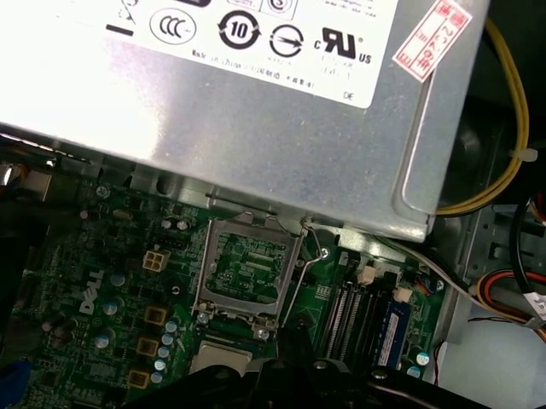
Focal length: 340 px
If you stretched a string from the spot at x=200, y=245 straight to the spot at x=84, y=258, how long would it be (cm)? about 6.7 centimetres
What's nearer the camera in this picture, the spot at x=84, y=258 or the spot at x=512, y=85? the spot at x=512, y=85
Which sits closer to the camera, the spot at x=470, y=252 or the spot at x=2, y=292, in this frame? the spot at x=2, y=292
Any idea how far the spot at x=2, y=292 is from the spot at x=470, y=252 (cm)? about 24.7 centimetres
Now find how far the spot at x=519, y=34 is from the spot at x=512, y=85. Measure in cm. about 3.2 centimetres
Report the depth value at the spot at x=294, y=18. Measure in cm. about 5.8 centimetres
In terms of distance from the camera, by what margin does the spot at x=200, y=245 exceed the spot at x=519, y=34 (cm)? about 5.7 centimetres
